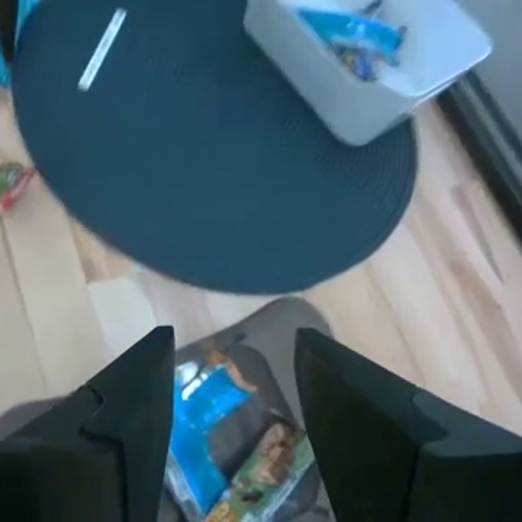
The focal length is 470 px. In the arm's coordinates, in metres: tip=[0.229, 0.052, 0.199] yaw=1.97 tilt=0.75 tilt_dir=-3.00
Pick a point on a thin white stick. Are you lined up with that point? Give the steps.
Thin white stick: at (100, 51)
Going straight down, the gripper lands at: (129, 405)
Gap right in the picture: about -0.041 m
Gap up in the picture: about 0.299 m
Picture right, in the arm's axes = (cos(yaw), sin(yaw)) = (cos(1.97), sin(1.97)) = (-0.389, 0.921)
Picture up, in the arm's axes = (-sin(yaw), cos(yaw)) = (-0.921, -0.389)
Move = gap right * picture right + gap up * picture up = -0.041 * (-0.389, 0.921) + 0.299 * (-0.921, -0.389) = (-0.259, -0.154) m
Target = tip + move = (0.229, 0.052) + (-0.259, -0.154) = (-0.030, -0.102) m
Distance to move = sqrt((-0.259)^2 + (-0.154)^2) = 0.301 m
Lined up (within 0.02 m)? 0.301 >= 0.02, so no
